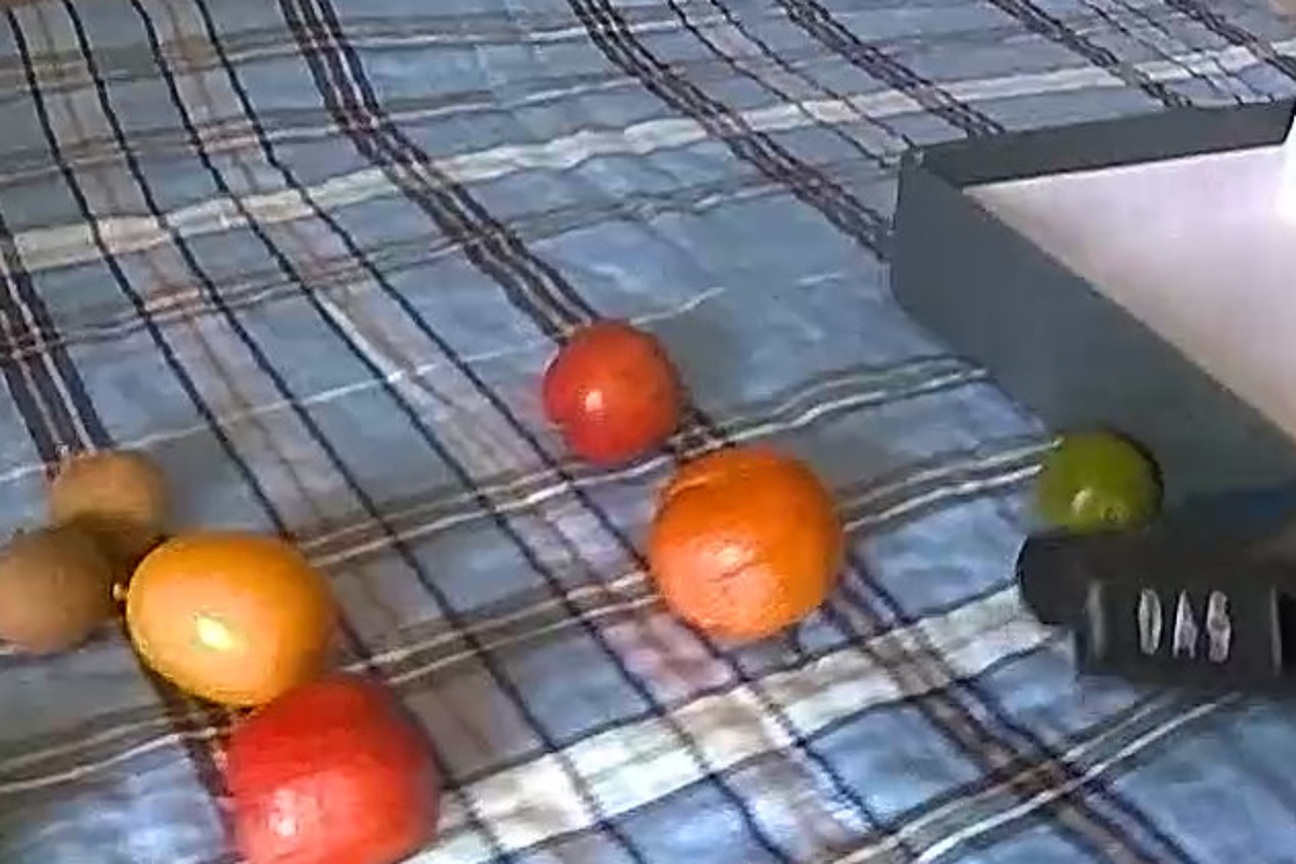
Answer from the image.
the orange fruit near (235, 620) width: 3.8 centimeters.
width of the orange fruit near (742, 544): 3.7 centimeters.
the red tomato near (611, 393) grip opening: 2.9 centimeters.
